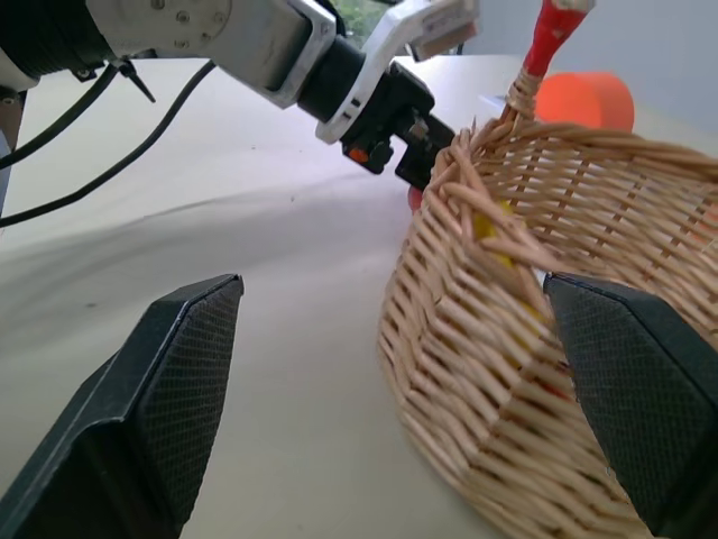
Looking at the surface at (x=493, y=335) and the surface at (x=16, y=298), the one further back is the surface at (x=16, y=298).
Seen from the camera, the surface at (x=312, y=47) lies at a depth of 237 mm.
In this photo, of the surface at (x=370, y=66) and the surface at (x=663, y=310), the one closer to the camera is the surface at (x=663, y=310).
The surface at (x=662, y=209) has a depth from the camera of 249 mm.
